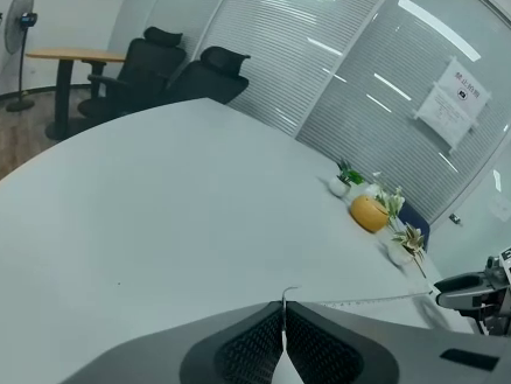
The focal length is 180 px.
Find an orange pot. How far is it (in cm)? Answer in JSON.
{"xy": [368, 211], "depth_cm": 39.5}
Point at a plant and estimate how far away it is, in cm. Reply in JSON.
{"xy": [347, 175], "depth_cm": 46.2}
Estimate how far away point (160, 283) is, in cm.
11.6
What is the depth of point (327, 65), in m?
0.863
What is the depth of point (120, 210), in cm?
13.6
